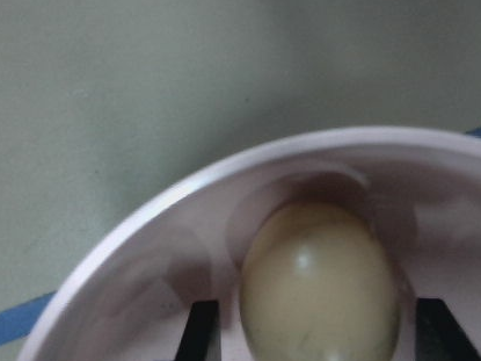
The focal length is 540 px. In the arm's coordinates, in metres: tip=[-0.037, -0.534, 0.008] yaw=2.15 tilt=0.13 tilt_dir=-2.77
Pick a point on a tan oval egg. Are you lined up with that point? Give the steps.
Tan oval egg: pixel (319, 309)
Spot straight below the gripper: (316, 330)
Offset right in the picture ~ -0.001 m
Offset up in the picture ~ 0.014 m
Picture right, in the arm's axes = (cos(yaw), sin(yaw)) = (cos(2.15), sin(2.15)) = (-0.547, 0.837)
Picture up, in the arm's axes = (-sin(yaw), cos(yaw)) = (-0.837, -0.547)
Move = offset right * picture right + offset up * picture up = -0.001 * (-0.547, 0.837) + 0.014 * (-0.837, -0.547) = (-0.011, -0.008) m
Target = tip + move = (-0.037, -0.534) + (-0.011, -0.008) = (-0.048, -0.542) m
Distance to move = sqrt((-0.011)**2 + (-0.008)**2) = 0.014 m
Lined up (within 0.02 m)? 0.014 < 0.02, so yes
